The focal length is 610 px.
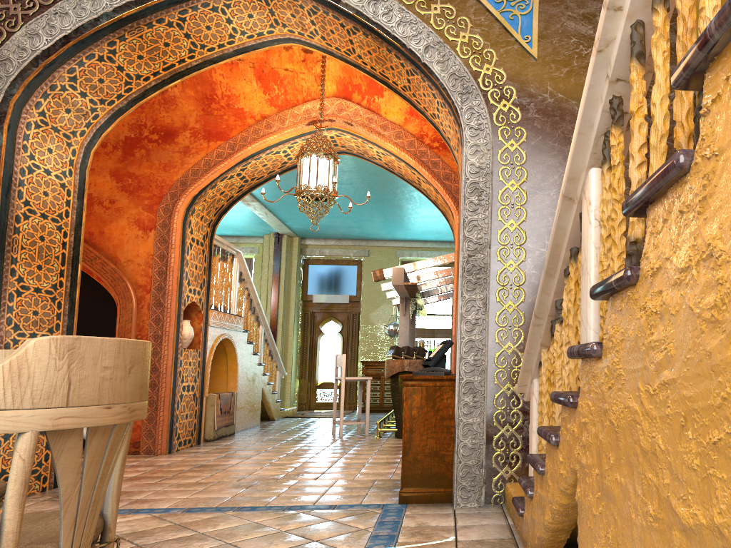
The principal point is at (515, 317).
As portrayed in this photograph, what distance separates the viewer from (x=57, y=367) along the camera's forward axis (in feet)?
4.49

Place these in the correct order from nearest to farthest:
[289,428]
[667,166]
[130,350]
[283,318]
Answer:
[667,166], [130,350], [289,428], [283,318]

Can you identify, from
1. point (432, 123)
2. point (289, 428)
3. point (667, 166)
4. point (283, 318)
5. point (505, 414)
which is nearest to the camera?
point (667, 166)

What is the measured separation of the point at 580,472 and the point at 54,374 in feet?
5.43

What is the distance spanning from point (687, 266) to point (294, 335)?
15162 millimetres

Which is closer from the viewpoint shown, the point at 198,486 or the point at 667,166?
the point at 667,166

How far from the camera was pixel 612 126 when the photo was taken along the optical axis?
221 cm

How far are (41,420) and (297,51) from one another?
7.52 m

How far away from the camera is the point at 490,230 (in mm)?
5007

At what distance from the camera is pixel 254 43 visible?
5997 millimetres

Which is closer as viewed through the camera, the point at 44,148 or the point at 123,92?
the point at 44,148

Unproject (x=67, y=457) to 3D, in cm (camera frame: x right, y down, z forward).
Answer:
(-104, 33, 143)

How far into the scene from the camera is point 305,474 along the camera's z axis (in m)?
6.26

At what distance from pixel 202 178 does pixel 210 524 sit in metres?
5.28

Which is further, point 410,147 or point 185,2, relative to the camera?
point 410,147

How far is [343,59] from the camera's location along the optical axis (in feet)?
20.2

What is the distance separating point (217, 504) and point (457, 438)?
6.60 ft

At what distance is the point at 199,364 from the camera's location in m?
8.66

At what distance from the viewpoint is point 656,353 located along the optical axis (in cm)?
148

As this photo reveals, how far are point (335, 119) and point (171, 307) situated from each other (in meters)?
3.20

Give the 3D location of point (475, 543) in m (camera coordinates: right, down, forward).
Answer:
(-0.20, 1.42, 3.83)

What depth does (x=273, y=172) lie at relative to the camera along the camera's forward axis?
29.5 feet

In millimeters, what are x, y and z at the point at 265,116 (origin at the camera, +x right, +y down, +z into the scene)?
(-3335, -2684, 8121)
